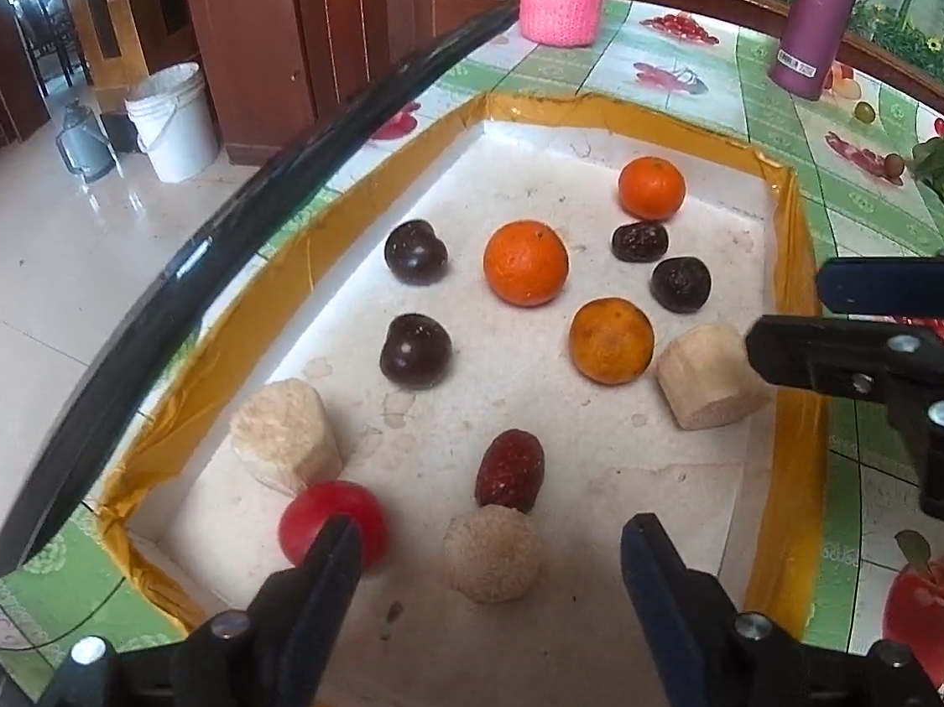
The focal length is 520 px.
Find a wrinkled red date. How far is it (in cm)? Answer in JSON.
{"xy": [513, 460], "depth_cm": 15.5}
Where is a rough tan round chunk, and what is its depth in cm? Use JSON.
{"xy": [494, 551], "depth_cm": 13.7}
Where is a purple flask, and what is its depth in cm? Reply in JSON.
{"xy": [801, 59], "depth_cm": 36.8}
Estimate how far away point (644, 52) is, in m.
0.405
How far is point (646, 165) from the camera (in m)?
0.232
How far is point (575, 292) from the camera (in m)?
0.217
